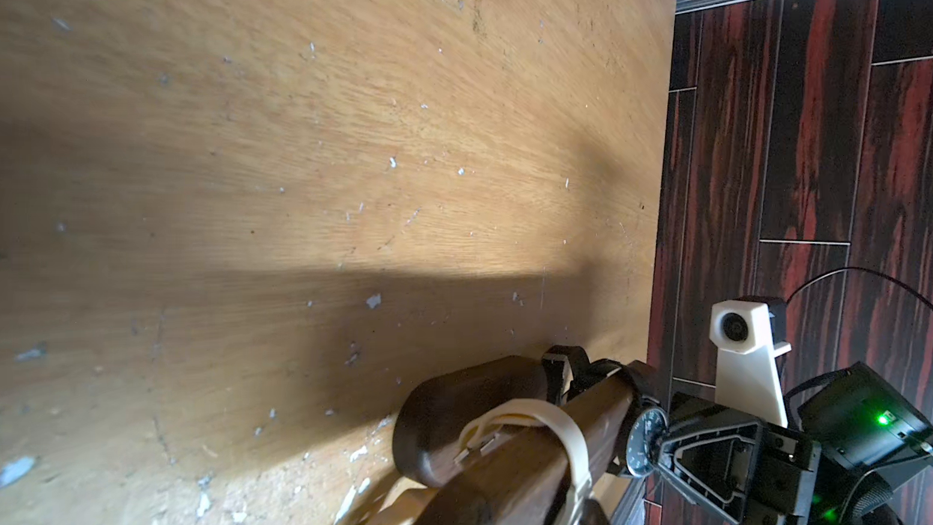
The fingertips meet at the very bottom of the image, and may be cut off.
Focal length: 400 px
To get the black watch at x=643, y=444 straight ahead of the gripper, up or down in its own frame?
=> down
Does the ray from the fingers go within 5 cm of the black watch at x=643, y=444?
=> no
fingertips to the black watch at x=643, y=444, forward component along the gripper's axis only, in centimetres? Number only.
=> 11.4
